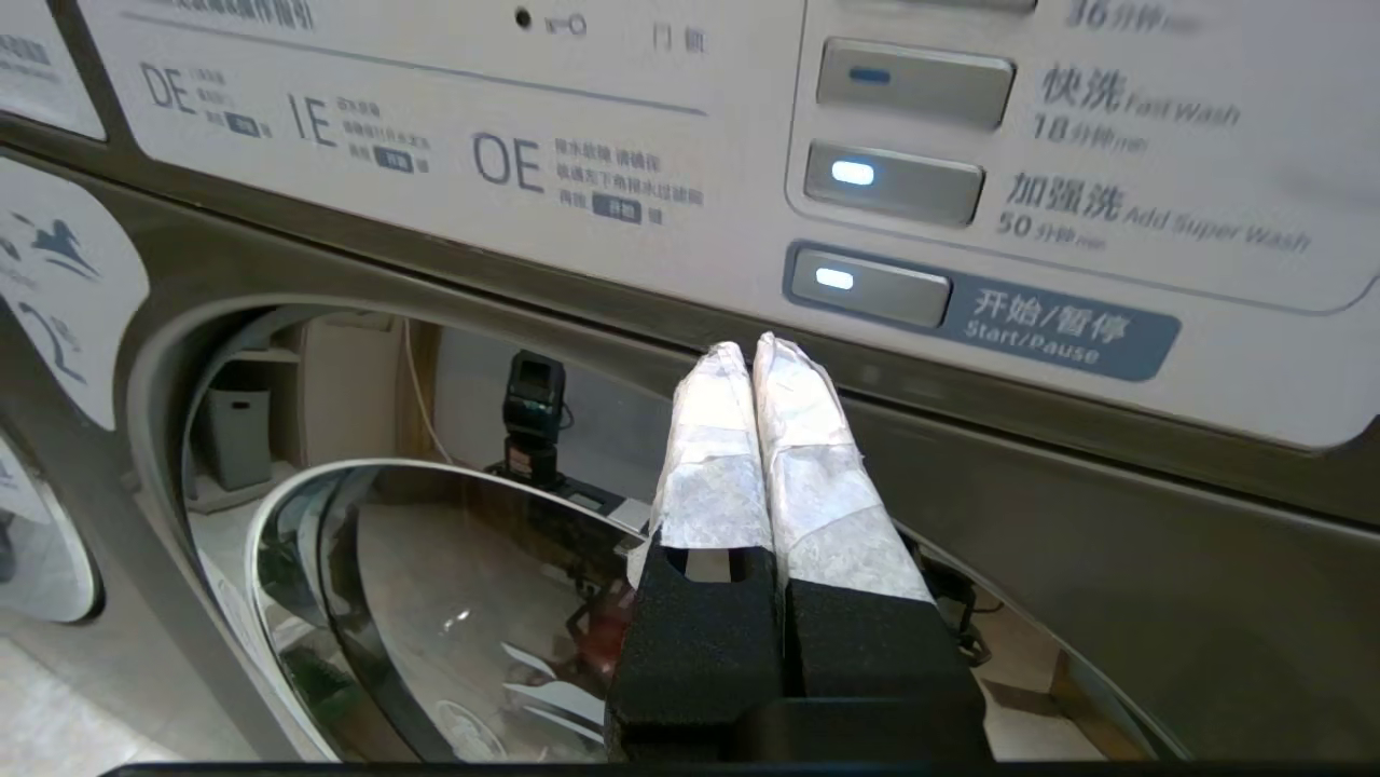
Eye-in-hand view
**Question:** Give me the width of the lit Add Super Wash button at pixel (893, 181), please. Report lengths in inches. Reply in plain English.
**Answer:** A grasp on the lit Add Super Wash button at pixel (893, 181) requires a jaw opening of about 0.4 in.

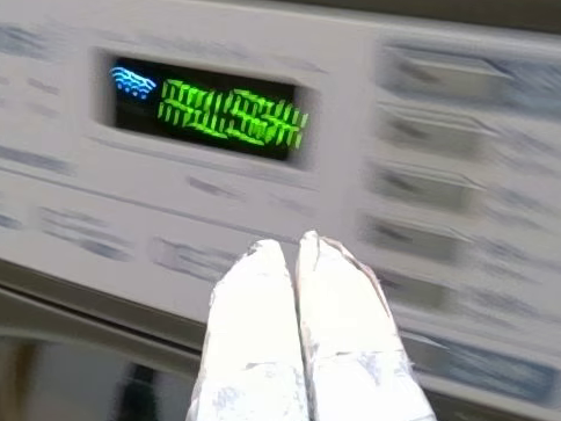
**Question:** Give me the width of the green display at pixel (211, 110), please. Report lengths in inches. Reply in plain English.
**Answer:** A grasp on the green display at pixel (211, 110) requires a jaw opening of about 1.0 in.

